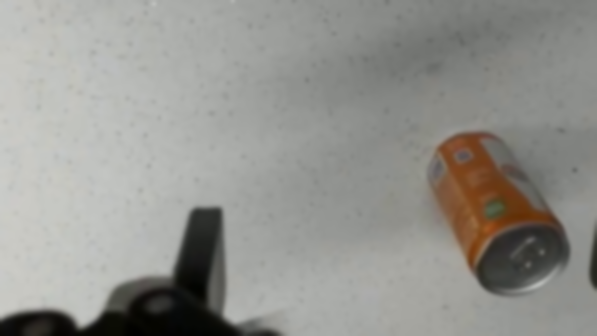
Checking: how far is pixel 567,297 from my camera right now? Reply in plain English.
It's roughly 54 cm from the lens.
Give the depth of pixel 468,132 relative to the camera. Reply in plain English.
It's about 45 cm away.
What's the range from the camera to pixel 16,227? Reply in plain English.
It's roughly 46 cm from the lens.
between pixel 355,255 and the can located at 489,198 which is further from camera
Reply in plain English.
Pixel 355,255, by depth.
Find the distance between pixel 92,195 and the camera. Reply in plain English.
I'd say 46 cm.
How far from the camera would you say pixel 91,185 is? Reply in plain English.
Its depth is about 45 cm.
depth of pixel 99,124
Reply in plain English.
Maybe 43 cm.
